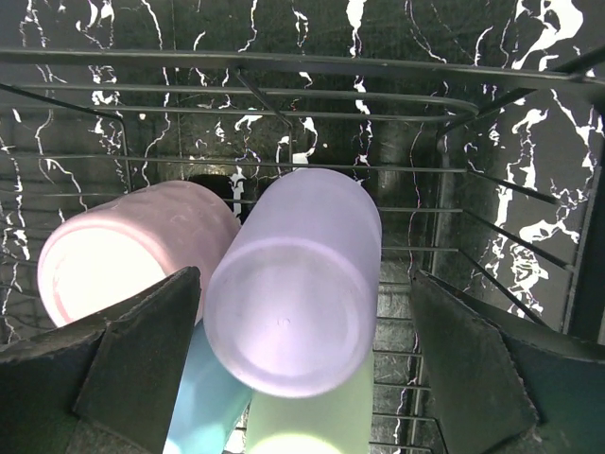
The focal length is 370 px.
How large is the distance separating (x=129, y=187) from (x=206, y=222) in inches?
4.24

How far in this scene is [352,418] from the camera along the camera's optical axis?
0.596 ft

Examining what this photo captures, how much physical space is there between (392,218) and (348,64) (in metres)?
0.171

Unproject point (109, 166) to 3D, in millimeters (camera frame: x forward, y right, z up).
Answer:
(282, -151, 49)

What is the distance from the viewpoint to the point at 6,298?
31.8cm

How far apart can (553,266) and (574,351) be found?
0.230 m

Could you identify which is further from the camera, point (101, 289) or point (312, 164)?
point (312, 164)

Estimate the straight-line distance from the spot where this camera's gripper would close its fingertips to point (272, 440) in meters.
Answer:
0.079

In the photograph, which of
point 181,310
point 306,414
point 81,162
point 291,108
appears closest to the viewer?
point 181,310

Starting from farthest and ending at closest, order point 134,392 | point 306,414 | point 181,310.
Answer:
point 306,414, point 181,310, point 134,392

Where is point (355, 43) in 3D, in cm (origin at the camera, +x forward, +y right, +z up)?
(24.4, 3.3, 12.4)

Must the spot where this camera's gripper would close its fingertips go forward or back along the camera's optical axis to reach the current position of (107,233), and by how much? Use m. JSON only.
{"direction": "forward", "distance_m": 0.024}

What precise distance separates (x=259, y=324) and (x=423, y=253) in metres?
0.177

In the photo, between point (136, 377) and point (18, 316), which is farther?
point (18, 316)

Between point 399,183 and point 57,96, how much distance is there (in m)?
0.262

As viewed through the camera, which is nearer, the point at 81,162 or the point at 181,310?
the point at 181,310

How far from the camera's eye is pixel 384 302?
28.1 centimetres

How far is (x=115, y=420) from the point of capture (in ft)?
0.277

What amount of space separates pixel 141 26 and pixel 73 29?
5.2 centimetres

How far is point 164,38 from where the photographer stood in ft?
0.842

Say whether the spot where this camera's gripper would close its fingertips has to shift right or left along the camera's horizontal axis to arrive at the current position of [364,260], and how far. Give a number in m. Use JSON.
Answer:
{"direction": "right", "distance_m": 0.023}

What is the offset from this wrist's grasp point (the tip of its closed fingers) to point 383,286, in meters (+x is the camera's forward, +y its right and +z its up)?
(0.129, 0.060, -0.022)

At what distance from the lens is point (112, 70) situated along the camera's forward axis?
26.5cm

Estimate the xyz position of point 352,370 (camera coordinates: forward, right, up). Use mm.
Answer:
(126, 16, -48)

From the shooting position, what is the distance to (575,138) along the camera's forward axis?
0.242 meters

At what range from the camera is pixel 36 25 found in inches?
10.40

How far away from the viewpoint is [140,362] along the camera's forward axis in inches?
3.80
